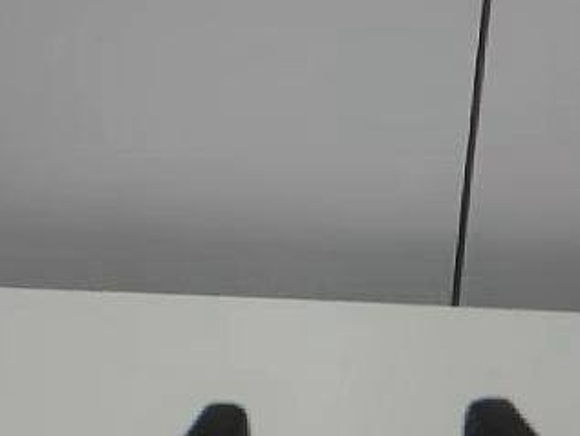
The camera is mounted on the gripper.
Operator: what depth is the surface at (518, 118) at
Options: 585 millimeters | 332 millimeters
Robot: 585 millimeters
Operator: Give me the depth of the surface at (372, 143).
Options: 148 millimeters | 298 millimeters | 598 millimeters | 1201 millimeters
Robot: 598 millimeters
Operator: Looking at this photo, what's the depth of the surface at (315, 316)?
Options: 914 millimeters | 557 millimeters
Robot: 557 millimeters
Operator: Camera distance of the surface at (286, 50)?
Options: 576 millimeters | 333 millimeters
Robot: 576 millimeters
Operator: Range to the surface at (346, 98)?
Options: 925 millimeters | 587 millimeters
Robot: 587 millimeters
